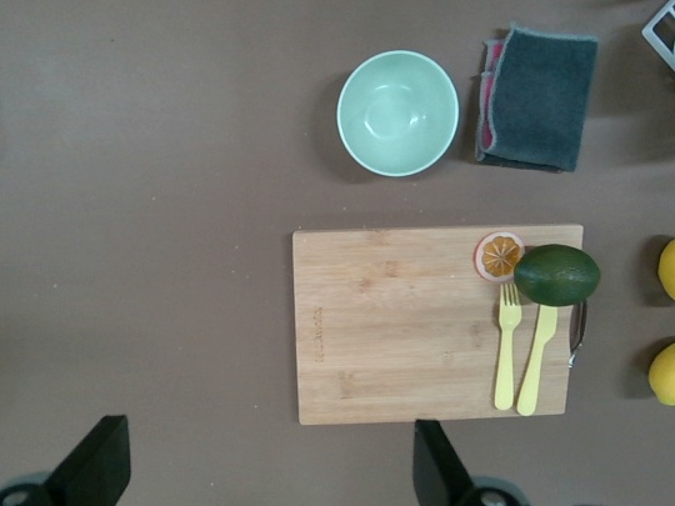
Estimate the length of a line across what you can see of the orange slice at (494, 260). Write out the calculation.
True size ~ 5.6 cm
Endpoints: (486, 277), (509, 233)
Apparent size = sqrt((509 - 486)**2 + (277 - 233)**2) = 50 px
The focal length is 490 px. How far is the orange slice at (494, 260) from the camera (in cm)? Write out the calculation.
Depth = focal length * true size / apparent size = 490 * 5.6 / 50 = 54.9 cm
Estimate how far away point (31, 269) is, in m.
0.56
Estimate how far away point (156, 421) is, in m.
0.60
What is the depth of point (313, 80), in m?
0.52
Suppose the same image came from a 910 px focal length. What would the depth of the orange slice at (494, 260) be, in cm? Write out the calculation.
Depth = focal length * true size / apparent size = 910 * 5.6 / 50 = 101.9 cm
